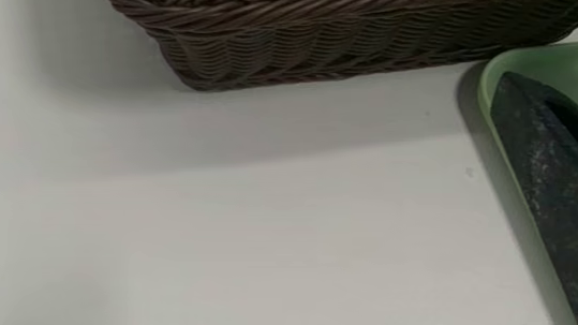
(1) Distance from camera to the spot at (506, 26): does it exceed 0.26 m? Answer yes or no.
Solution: Yes.
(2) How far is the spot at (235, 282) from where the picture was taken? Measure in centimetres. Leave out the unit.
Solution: 32.8
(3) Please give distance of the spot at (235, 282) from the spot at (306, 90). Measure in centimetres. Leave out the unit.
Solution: 12.1
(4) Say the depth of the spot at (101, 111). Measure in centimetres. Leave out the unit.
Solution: 37.3
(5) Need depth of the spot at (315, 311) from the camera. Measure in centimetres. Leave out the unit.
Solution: 32.5
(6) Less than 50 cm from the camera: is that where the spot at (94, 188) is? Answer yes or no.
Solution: Yes.
